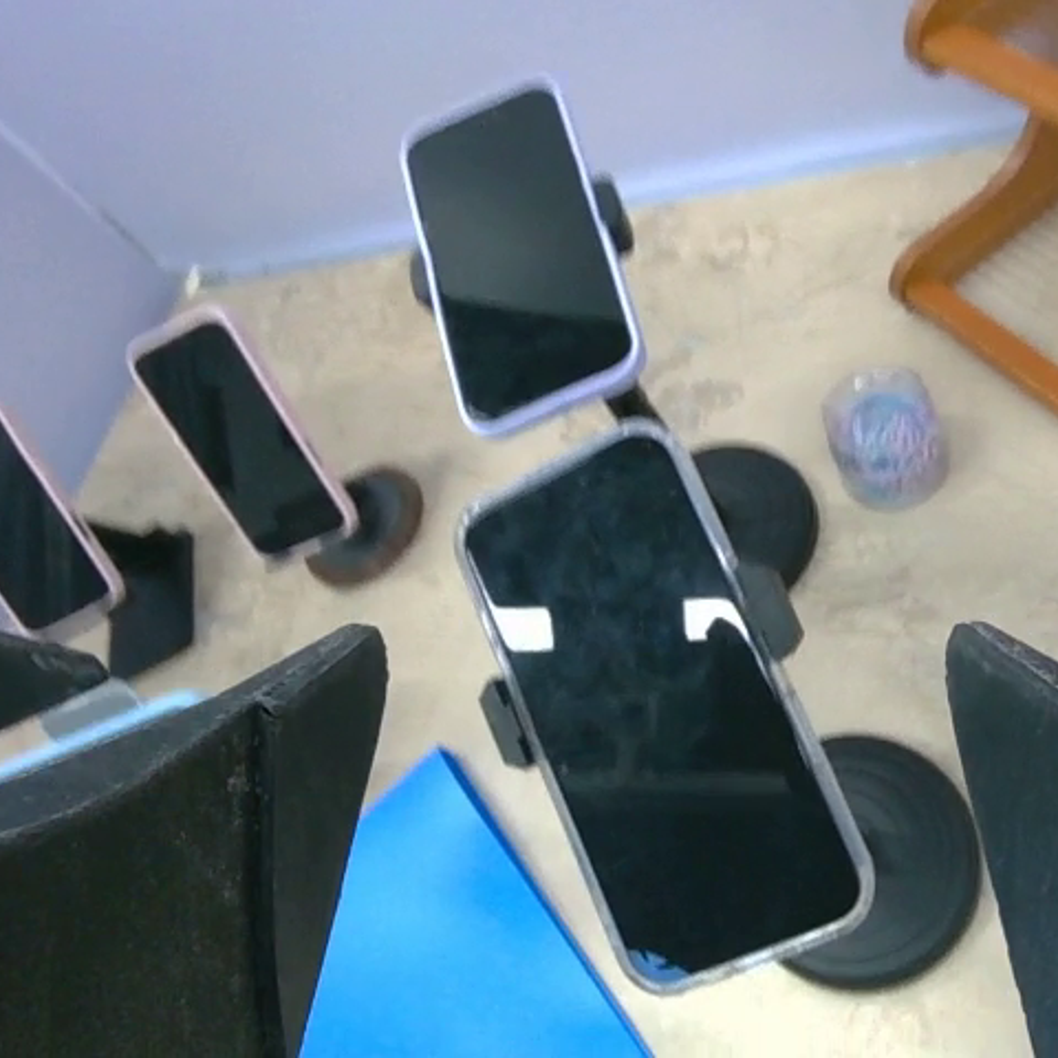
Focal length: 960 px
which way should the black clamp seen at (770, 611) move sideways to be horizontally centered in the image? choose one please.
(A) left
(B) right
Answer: (A)
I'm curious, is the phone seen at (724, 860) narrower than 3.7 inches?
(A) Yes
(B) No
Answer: (A)
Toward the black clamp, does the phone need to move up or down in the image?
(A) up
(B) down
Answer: (A)
